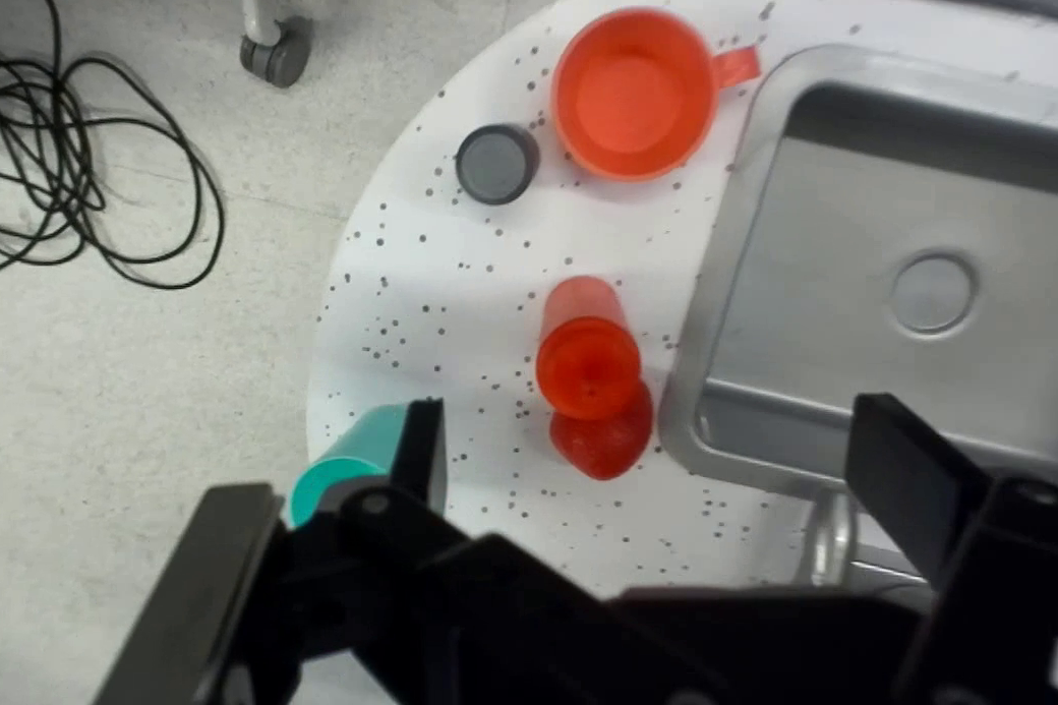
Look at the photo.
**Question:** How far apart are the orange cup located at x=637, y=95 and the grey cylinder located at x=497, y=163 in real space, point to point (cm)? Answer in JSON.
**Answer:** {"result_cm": 7.4}

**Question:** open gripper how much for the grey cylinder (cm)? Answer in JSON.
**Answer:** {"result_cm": 2.9}

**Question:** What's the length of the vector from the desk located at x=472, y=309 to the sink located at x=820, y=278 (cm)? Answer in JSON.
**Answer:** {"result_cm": 17.6}

